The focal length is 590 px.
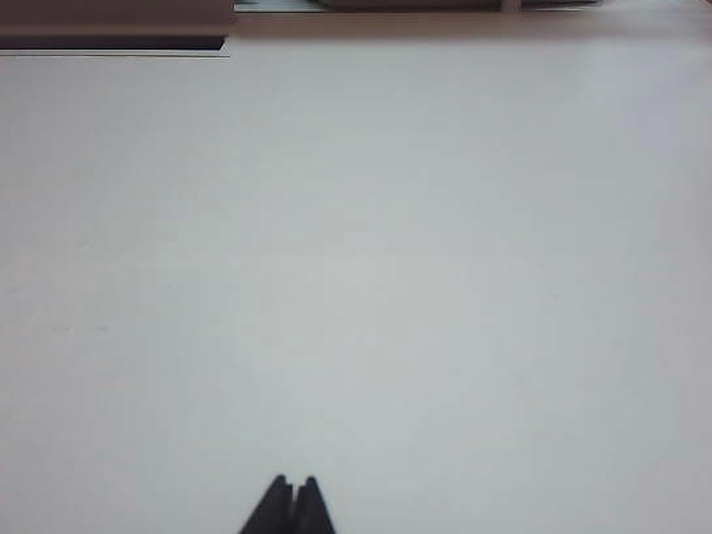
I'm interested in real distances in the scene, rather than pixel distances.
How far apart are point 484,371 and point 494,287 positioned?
61 mm

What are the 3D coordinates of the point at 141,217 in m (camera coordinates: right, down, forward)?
(-0.134, -0.031, 0.371)

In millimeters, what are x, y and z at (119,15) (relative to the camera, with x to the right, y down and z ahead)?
(-271, -289, 685)

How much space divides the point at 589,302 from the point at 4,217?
0.349 metres

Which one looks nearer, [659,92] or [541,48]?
[659,92]

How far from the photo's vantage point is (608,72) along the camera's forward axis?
563 mm

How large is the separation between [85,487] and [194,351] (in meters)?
0.075

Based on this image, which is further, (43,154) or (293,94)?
(293,94)

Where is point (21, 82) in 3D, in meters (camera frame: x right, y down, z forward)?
(-0.308, -0.170, 0.550)

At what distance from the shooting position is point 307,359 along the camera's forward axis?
0.275m

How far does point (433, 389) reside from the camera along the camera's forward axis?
0.261 meters

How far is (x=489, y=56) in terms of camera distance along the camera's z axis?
601 millimetres

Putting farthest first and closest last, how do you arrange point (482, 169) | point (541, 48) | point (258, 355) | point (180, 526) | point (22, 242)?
point (541, 48)
point (482, 169)
point (22, 242)
point (258, 355)
point (180, 526)

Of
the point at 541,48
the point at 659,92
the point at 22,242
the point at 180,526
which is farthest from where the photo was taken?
the point at 541,48

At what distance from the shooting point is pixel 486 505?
0.218m

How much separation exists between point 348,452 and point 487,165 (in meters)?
0.255

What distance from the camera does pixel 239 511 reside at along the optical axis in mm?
216

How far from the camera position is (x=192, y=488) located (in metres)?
0.223

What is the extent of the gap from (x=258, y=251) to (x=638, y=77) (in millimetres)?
415

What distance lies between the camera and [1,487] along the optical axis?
0.735 ft

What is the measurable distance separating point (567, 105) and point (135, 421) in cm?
42.4

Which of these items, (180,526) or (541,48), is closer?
(180,526)

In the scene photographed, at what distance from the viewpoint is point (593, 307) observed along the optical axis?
0.303 metres
